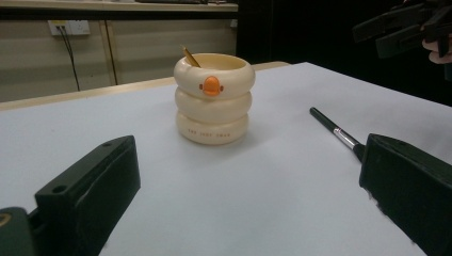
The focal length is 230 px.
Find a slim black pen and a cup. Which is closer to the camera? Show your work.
Slim black pen: pixel (356, 146), depth ≈ 30.6 cm
Cup: pixel (212, 95), depth ≈ 25.4 cm
Compare the depths: 25.4 < 30.6
Closer to the camera: cup
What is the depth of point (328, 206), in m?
0.23
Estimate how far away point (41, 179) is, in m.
0.23
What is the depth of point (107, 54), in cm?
132.7
